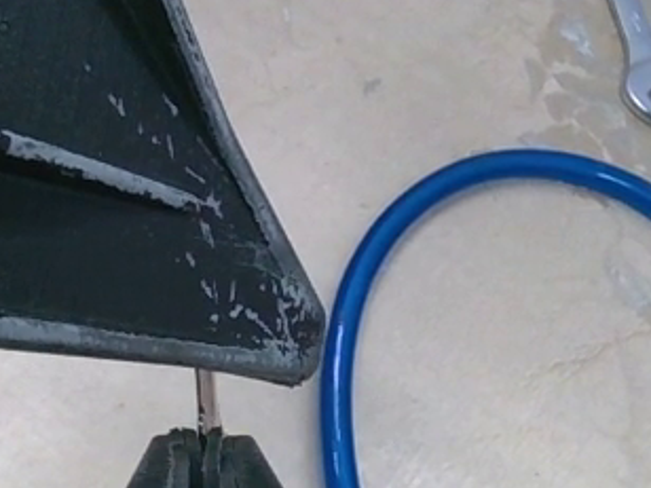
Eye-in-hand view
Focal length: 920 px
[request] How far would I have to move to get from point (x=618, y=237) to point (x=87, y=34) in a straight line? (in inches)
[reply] ~12.7 inches
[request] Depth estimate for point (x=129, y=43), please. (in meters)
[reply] ~0.127 meters
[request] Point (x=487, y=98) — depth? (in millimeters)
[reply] ~427 millimeters
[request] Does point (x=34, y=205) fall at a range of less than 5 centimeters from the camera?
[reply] no
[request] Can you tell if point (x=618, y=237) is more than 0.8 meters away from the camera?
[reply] no
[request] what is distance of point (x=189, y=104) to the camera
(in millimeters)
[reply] ~133 millimeters
